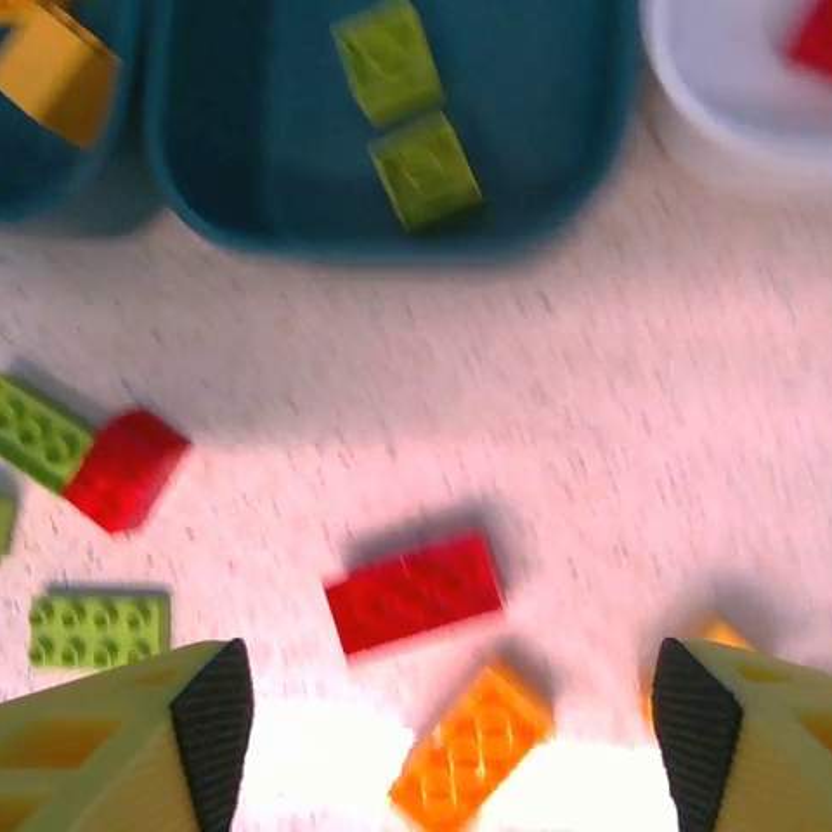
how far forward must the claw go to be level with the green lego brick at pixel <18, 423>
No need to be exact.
203 millimeters

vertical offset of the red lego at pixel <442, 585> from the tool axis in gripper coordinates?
Down: 94 millimeters

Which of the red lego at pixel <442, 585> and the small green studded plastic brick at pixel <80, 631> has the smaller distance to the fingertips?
The red lego

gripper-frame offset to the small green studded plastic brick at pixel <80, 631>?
Left: 160 millimeters, then down: 139 millimeters, then forward: 154 millimeters

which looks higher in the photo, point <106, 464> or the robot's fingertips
Point <106, 464>

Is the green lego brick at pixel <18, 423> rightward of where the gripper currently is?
Nope

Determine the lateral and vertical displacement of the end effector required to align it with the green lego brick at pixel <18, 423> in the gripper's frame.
Left: 194 millimeters, then down: 62 millimeters

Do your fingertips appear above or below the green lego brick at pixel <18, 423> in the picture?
Below

